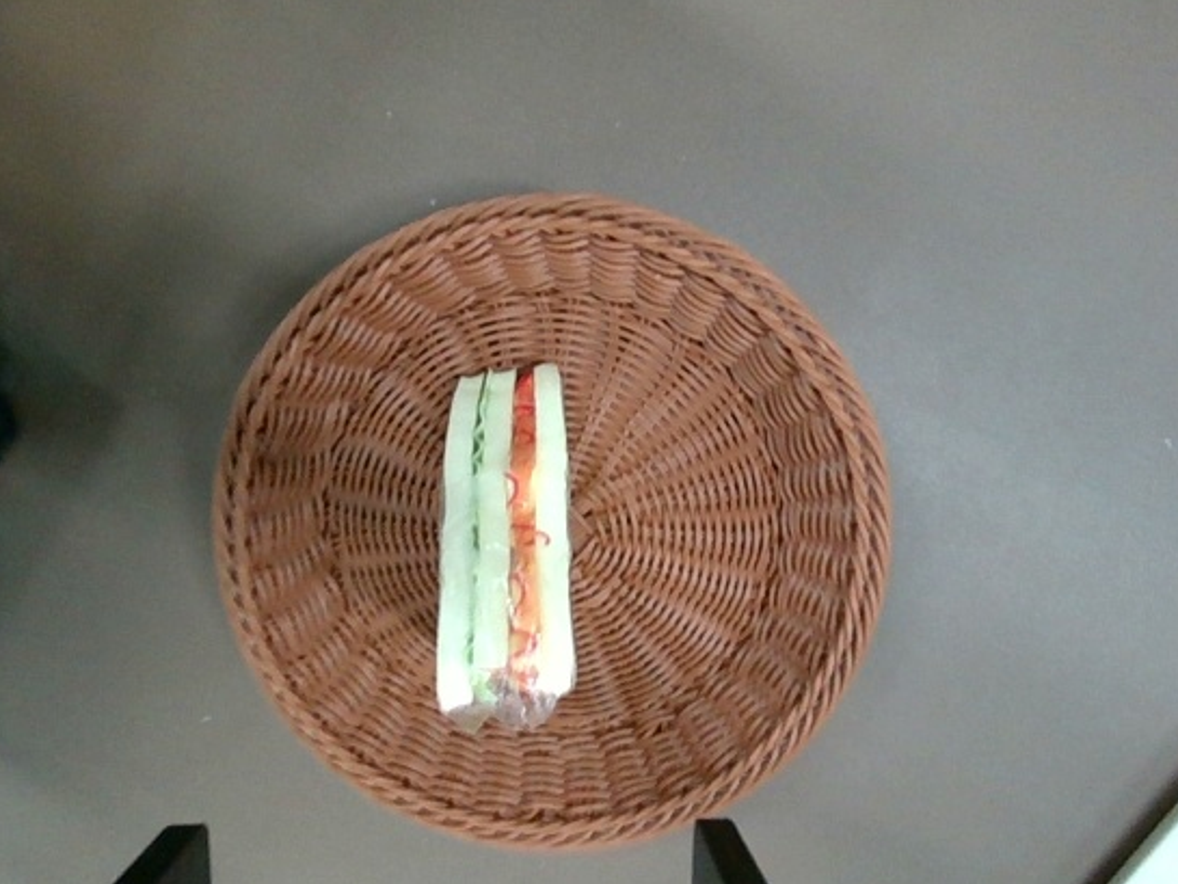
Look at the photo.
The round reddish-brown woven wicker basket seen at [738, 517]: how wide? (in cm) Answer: 29.0 cm
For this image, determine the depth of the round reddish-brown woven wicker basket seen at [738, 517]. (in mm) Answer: 398 mm
